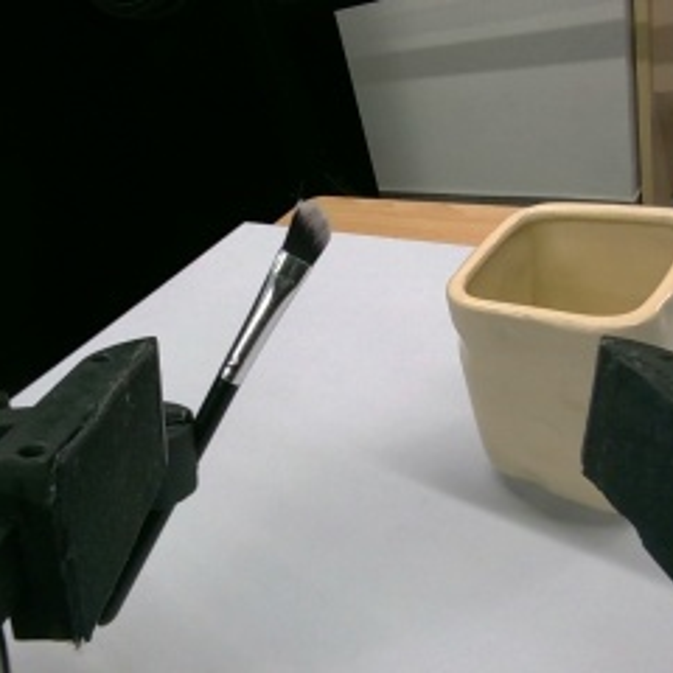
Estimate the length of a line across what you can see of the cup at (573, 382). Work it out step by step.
True span ≈ 12.8 cm
Edge pixels: (569, 501), (581, 204)
Span in pixels = √((581 − 569)² + (501 − 204)²) = 297 px
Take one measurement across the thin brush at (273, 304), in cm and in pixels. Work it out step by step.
True span ≈ 8.1 cm
Edge pixels: (201, 456), (319, 210)
Span in pixels = √((319 − 201)² + (456 − 210)²) = 273 px
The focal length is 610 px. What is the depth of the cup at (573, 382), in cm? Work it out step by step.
Distance = focal length × true span ÷ span in pixels = 610 × 12.8 ÷ 297 = 26.3 cm
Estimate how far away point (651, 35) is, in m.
1.23
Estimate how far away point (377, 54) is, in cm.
161.0
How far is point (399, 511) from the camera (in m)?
0.30
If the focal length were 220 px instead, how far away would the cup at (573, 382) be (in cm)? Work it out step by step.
Distance = focal length × true span ÷ span in pixels = 220 × 12.8 ÷ 297 = 9.5 cm
